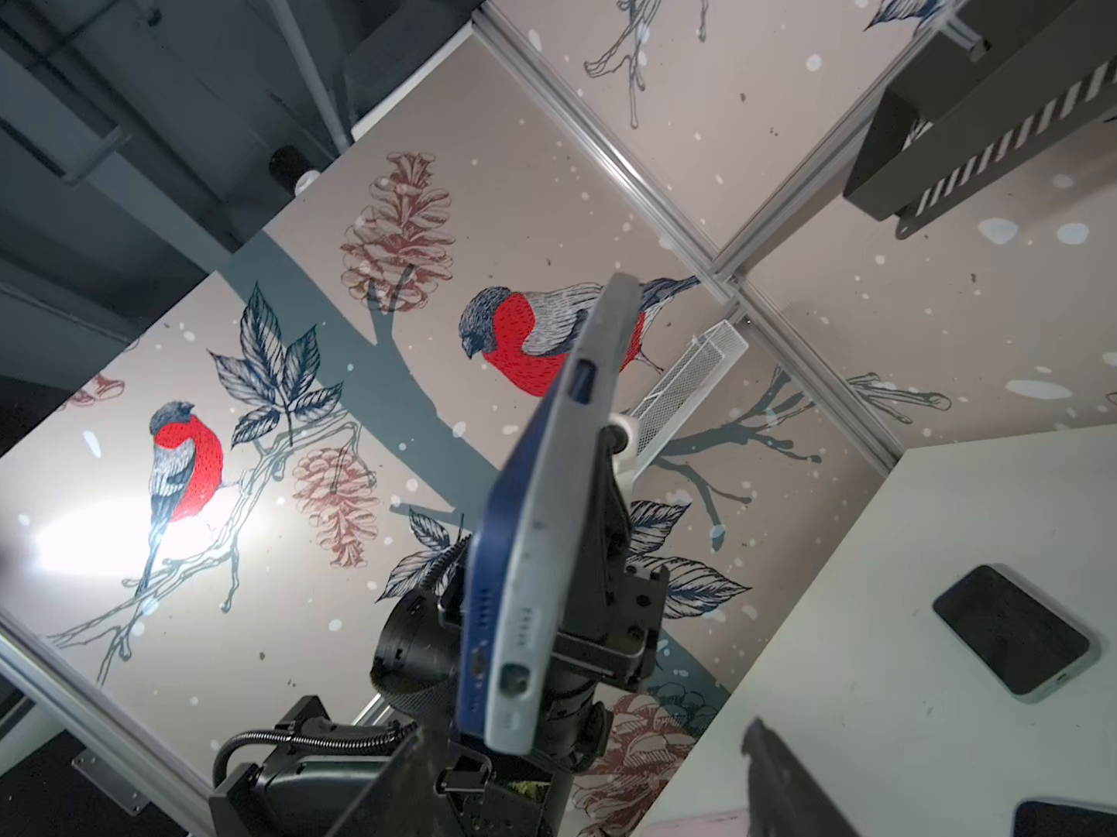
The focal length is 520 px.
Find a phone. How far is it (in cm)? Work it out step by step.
Location: (1020, 636)
Endpoints: (965, 575), (1065, 681)
Size in pixels = √((1065 − 965)² + (681 − 575)²) = 146 px
Real size ≈ 13.7 cm
Distance from the camera = focal length × real size / size in pixels = 520 × 13.7 / 146 = 48.8 cm
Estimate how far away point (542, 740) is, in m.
0.29
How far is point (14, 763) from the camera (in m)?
0.68
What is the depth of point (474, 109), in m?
0.82
